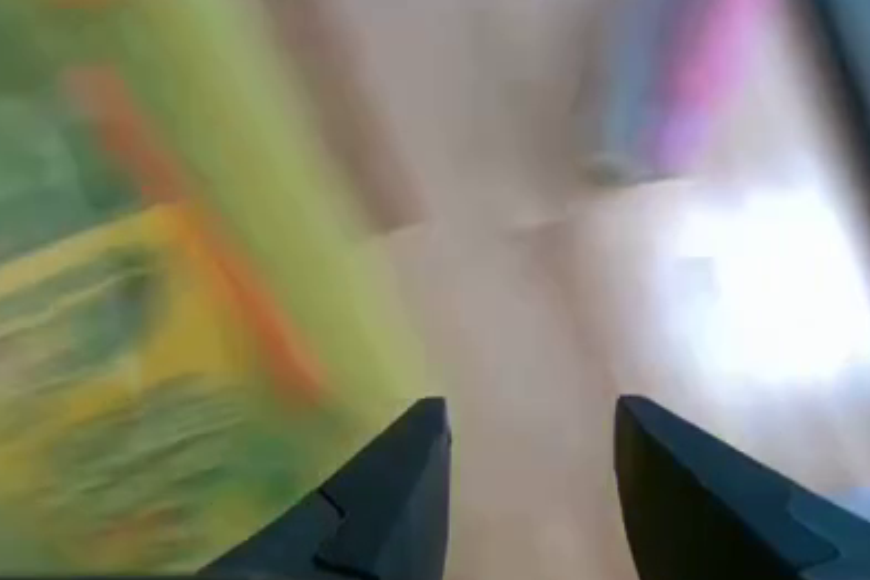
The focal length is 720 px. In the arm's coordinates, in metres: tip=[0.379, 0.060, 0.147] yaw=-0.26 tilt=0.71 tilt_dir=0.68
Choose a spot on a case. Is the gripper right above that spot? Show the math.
Case: pixel (40, 324)
Spot straight below the gripper: (303, 437)
Offset right in the picture ≈ -0.079 m
Offset up in the picture ≈ 0.032 m
Picture right, in the arm's axes = (cos(yaw), sin(yaw)) = (cos(-0.26), sin(-0.26)) = (0.966, -0.257)
Picture up, in the arm's axes = (-sin(yaw), cos(yaw)) = (0.257, 0.966)
Move = offset right × picture right + offset up × picture up = -0.079 × (0.966, -0.257) + 0.032 × (0.257, 0.966) = (-0.068, 0.051) m
Goal = tip + move = (0.379, 0.060) + (-0.068, 0.051) = (0.311, 0.111) m
Distance to move = √((-0.068)² + 0.051²) = 0.085 m
Lined up (within 0.02 m)? 0.085 ≥ 0.02, so no
